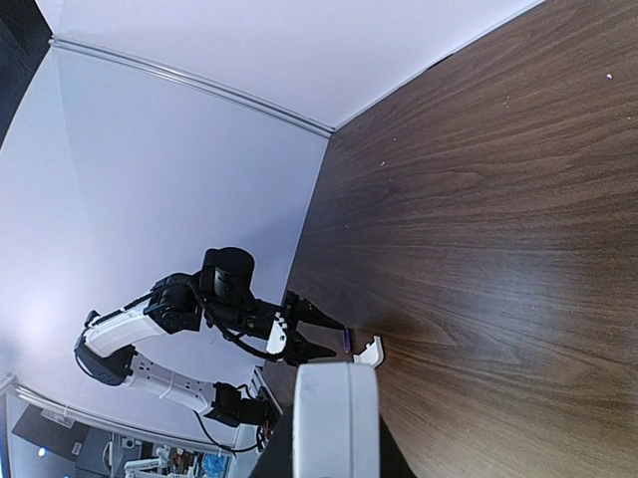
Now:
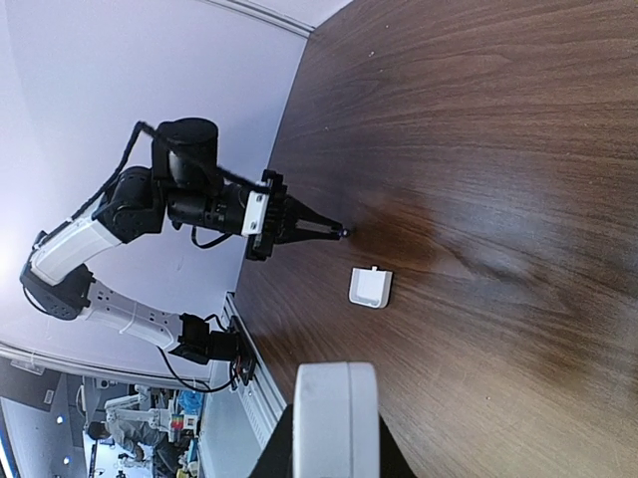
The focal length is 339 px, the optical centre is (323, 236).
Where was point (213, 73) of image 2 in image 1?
[246, 169]
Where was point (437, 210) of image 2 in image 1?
[430, 296]
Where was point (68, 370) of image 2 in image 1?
[98, 426]
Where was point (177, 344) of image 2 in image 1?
[211, 408]
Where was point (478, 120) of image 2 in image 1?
[459, 226]
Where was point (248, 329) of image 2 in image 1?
[276, 397]
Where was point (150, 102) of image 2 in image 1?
[190, 192]
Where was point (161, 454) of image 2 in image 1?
out of view
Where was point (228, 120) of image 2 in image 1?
[260, 217]
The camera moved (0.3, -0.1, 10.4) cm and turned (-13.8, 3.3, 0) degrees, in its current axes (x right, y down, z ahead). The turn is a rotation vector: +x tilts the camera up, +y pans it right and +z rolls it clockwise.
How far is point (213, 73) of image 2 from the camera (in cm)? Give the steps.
In image 1: (246, 169)
Lens distortion: too large to triangulate
Depth by eye ≈ 73.1 cm
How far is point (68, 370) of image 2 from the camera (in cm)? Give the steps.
In image 1: (98, 426)
Lens distortion: too large to triangulate
Depth by eye ≈ 68.8 cm
